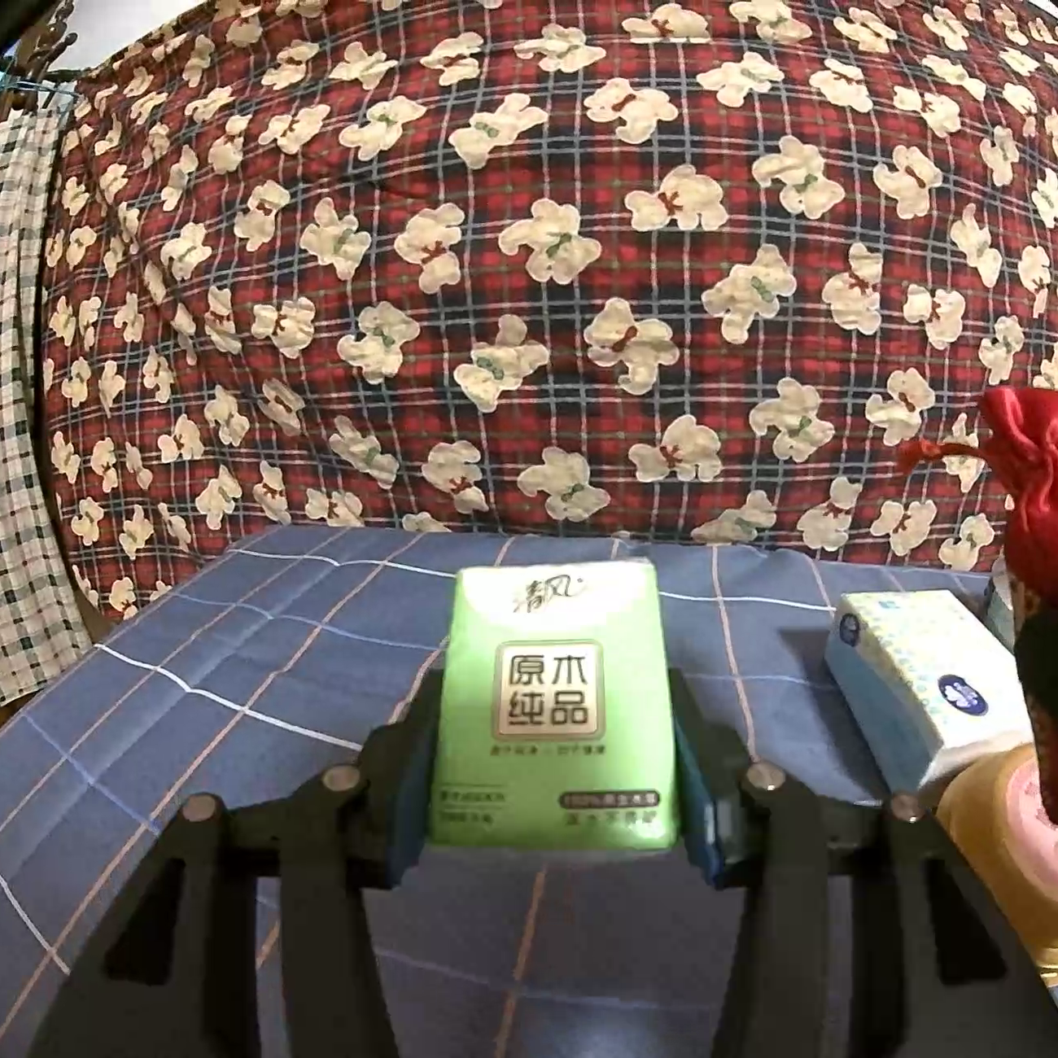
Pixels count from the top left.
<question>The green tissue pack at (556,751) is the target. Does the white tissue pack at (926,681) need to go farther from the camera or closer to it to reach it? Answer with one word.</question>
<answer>Closer</answer>
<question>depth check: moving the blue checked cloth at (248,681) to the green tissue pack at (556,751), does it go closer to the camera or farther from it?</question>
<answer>Closer</answer>
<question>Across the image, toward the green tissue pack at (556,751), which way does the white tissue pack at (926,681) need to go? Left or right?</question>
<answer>Left</answer>
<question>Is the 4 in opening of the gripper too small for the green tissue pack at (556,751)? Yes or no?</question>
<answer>No</answer>
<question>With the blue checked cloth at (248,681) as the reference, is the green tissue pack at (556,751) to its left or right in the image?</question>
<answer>Right</answer>
